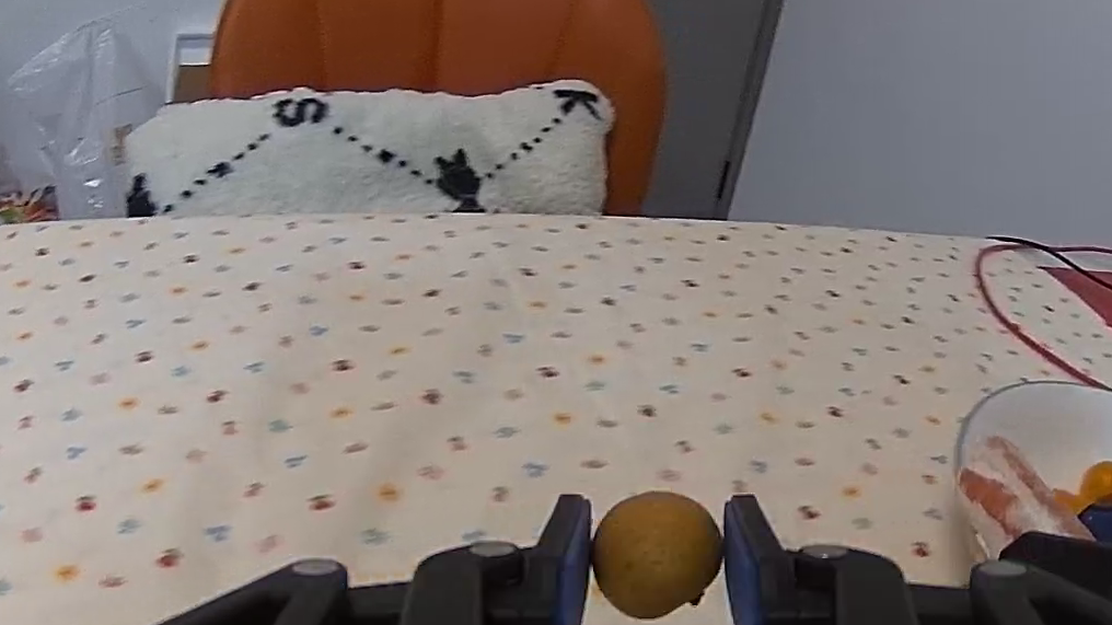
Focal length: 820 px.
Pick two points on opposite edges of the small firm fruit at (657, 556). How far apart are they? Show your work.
Actual span: about 2.4 cm
Endpoints: (657, 492), (657, 618)
Span in pixels = 618 - 492 = 126 px
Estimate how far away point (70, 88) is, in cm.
120.3
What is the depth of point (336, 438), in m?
0.28
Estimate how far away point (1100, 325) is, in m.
0.52
